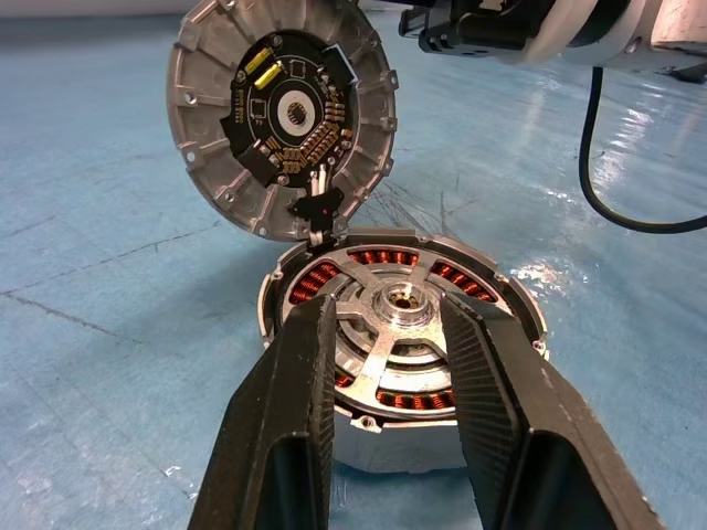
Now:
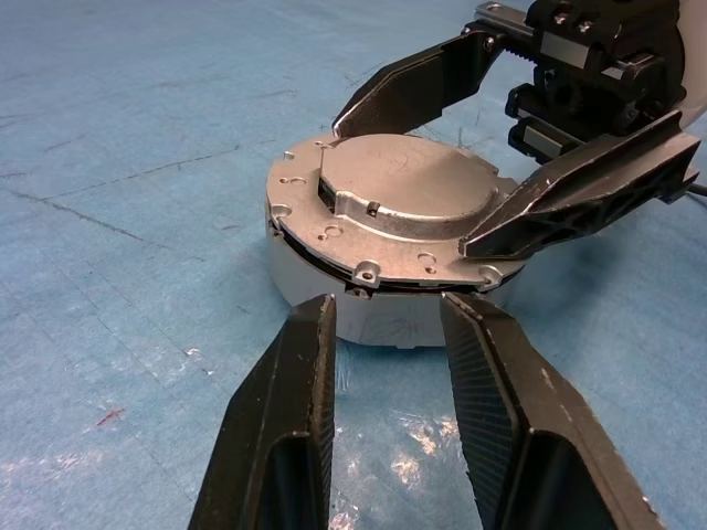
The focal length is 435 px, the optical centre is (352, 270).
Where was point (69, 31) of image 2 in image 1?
[41, 102]
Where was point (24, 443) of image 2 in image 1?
out of view
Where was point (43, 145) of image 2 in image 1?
[9, 229]
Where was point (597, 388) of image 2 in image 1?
hidden
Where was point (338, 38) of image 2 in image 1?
hidden
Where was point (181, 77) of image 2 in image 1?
[157, 148]
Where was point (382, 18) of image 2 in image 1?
hidden
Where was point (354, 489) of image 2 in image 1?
out of view
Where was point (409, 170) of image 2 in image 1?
moved
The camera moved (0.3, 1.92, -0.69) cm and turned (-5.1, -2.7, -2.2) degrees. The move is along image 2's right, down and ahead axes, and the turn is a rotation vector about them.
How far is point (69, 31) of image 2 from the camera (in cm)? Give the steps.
Match in image 1: (41, 102)
Lens distortion: too large to triangulate
Estimated depth ≈ 31.9 cm
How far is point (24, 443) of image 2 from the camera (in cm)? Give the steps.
Match in image 1: out of view, so can't triangulate
Estimated depth ≈ 11.7 cm
